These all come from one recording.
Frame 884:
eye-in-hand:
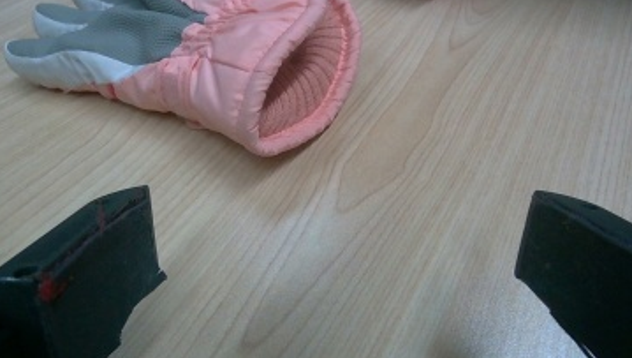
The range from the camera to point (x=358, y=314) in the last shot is 4.7 inches.
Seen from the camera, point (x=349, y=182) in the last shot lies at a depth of 6.1 inches.
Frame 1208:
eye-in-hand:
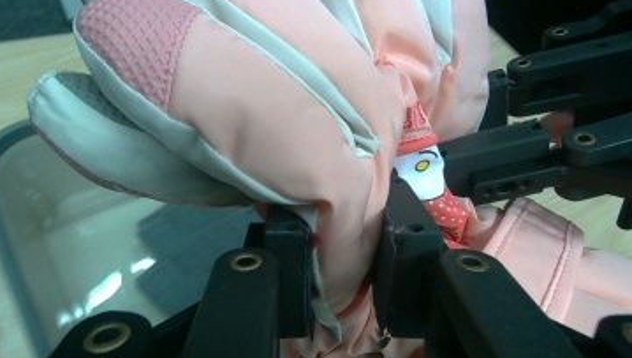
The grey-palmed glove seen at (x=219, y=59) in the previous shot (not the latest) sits 6.0 inches from the camera.
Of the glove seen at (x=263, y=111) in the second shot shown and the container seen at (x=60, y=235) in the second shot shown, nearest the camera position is the glove.
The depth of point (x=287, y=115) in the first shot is 6.8 inches.
